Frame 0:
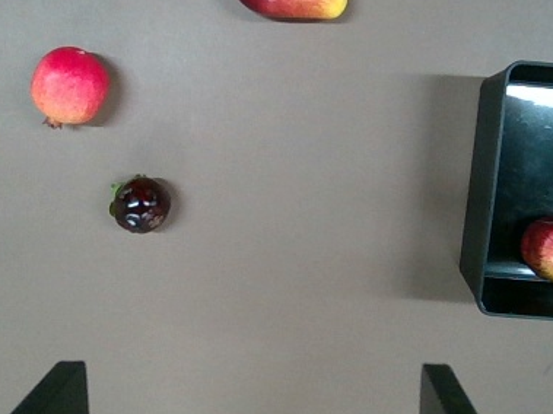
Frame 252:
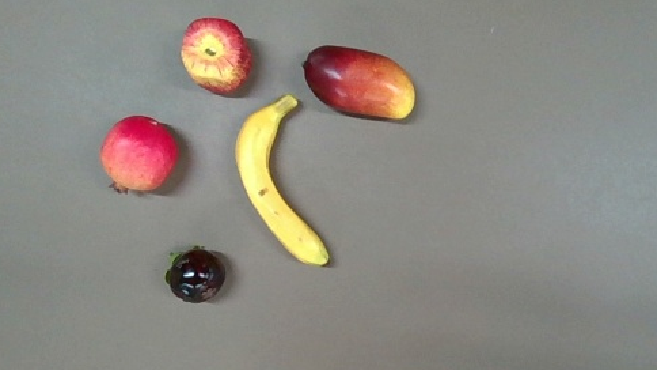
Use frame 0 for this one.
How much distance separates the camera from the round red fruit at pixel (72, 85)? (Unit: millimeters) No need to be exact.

The round red fruit at pixel (72, 85) sits about 558 mm away.

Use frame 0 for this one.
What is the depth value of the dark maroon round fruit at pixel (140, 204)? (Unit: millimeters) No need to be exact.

Close to 591 mm.

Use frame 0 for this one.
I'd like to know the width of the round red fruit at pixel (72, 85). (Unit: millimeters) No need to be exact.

I'd estimate 73 mm.

